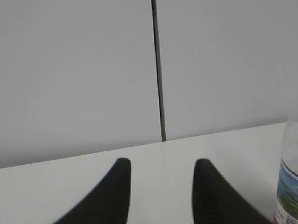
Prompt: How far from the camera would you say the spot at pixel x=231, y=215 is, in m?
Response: 0.078

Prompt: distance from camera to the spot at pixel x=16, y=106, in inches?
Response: 18.7

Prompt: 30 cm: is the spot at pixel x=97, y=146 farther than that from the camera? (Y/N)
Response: Y.

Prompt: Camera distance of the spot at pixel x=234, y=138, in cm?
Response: 51.5

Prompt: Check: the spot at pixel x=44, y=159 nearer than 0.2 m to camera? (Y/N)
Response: N.

